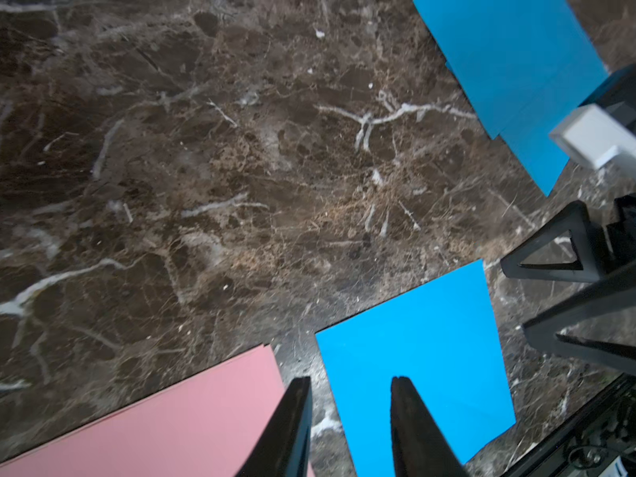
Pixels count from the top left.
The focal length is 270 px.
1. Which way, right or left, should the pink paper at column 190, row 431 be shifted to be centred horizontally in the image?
Right.
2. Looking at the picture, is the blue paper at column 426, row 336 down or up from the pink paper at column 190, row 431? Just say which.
Up.
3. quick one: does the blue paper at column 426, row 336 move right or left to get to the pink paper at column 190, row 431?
Left.
